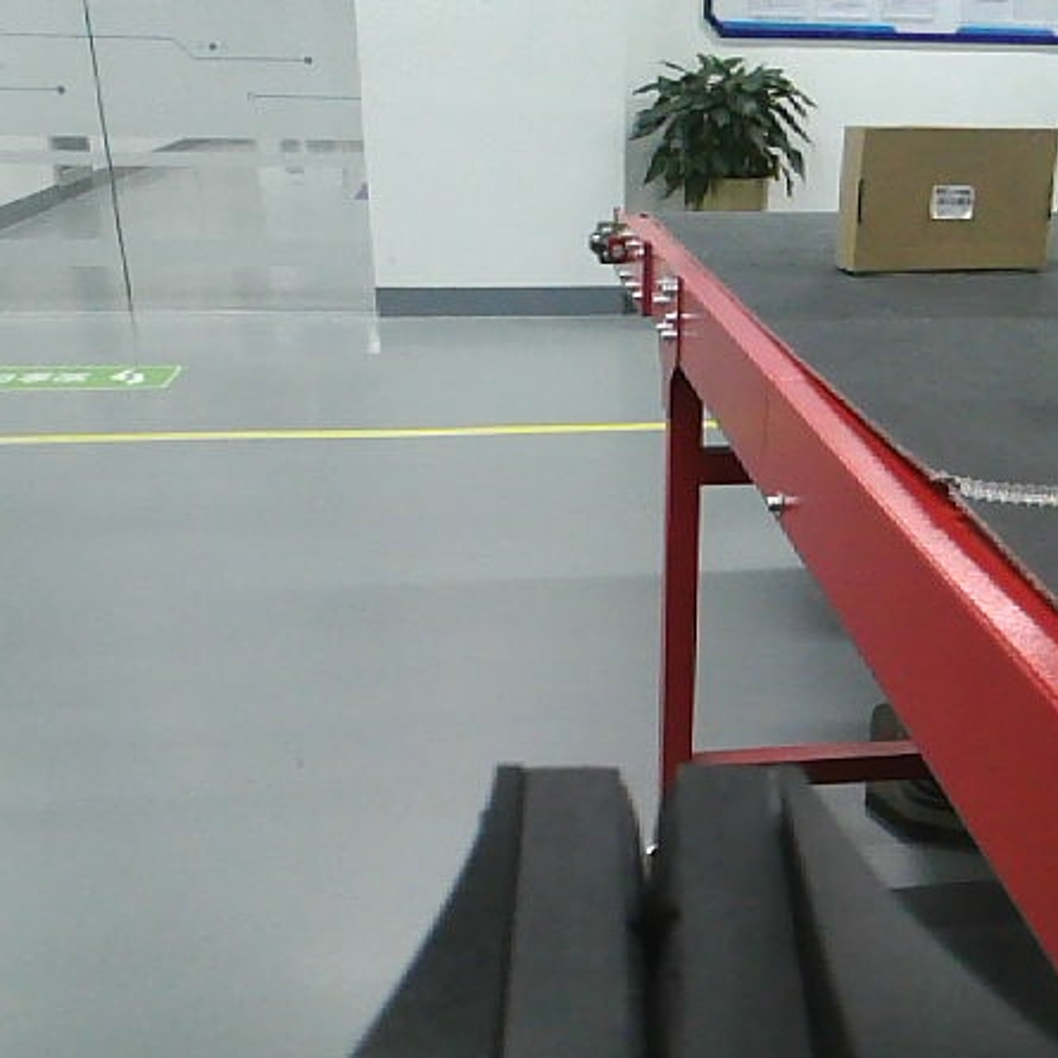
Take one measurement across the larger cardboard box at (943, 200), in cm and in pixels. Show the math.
Physical span ≈ 23.0 cm
Edges: (841, 199), (1050, 202)
Apparent span = √((1050 − 841)² + (202 − 199)²) = 209 px
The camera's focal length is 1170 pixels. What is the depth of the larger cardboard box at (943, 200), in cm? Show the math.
Depth = focal length × physical span / apparent span = 1170 × 23.0 / 209 = 128.8 cm
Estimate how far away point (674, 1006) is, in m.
0.088
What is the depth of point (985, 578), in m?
0.547
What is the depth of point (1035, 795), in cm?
45.6
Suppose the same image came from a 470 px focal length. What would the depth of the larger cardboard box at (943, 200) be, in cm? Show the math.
Depth = focal length × physical span / apparent span = 470 × 23.0 / 209 = 51.7 cm
